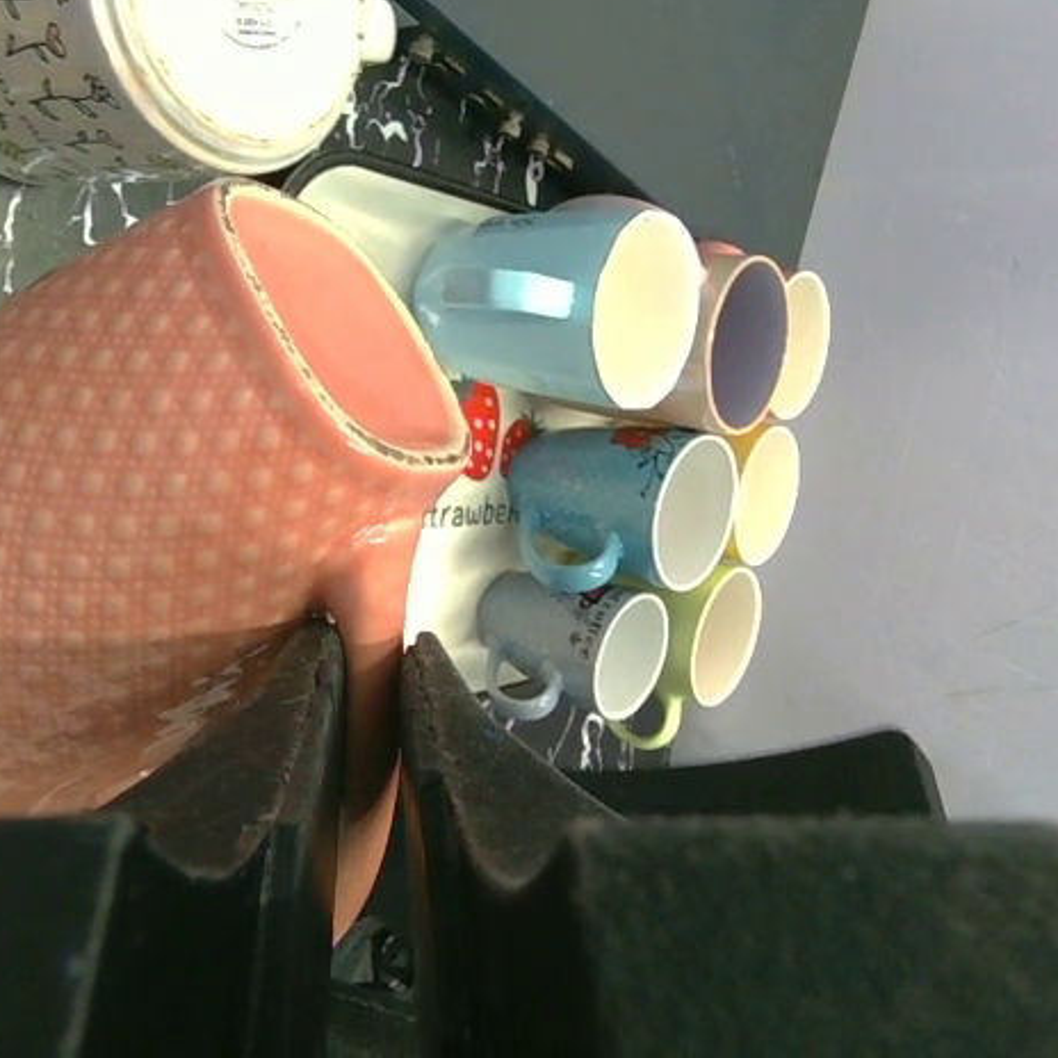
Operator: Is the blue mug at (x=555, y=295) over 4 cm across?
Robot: Yes
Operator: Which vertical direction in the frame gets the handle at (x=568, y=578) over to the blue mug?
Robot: up
